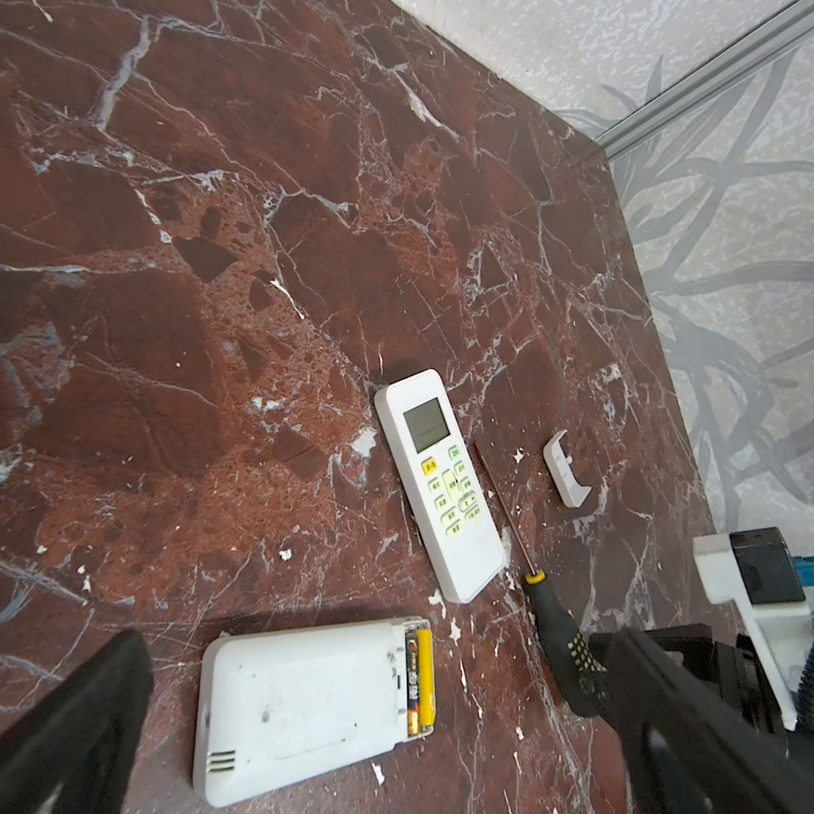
**Question:** Give me the range from the camera to the yellow battery at (x=427, y=640).
(a) 267 millimeters
(b) 153 millimeters
**Answer:** a

**Question:** So how long's the white remote control at (x=446, y=497)?
(a) 91 millimeters
(b) 63 millimeters
(c) 44 millimeters
(d) 130 millimeters
**Answer:** d

**Question:** Tell me the distance from the camera to the white remote control at (x=446, y=497).
(a) 295 millimeters
(b) 562 millimeters
**Answer:** a

